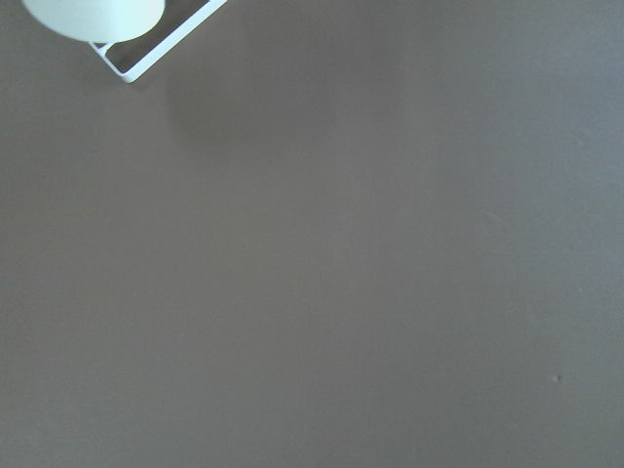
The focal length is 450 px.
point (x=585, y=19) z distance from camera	308 mm
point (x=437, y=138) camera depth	296 mm
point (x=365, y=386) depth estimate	289 mm
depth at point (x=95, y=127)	285 mm
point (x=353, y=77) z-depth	294 mm
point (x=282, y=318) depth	287 mm
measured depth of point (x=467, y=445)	291 mm
